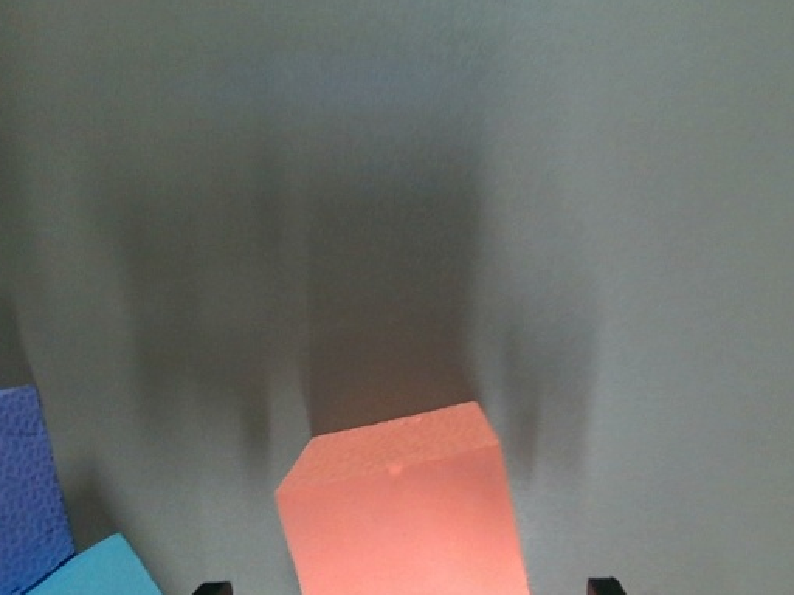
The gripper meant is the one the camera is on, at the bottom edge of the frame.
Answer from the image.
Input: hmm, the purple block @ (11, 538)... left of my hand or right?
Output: left
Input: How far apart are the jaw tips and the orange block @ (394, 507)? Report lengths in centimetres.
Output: ~2.6cm
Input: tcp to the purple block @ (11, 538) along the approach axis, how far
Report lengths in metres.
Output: ~0.018m
